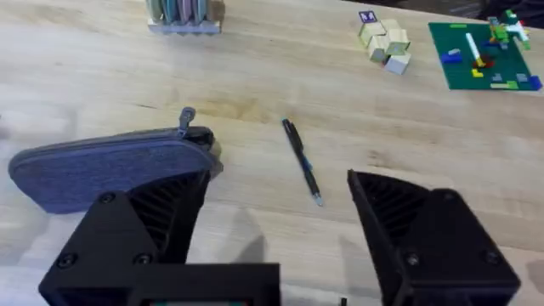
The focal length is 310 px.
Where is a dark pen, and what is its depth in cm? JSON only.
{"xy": [297, 145], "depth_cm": 47.1}
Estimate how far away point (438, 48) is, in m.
0.583
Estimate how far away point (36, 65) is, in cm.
51.9
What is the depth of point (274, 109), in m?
0.506
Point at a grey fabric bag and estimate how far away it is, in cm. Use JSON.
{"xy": [65, 172], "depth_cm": 36.1}
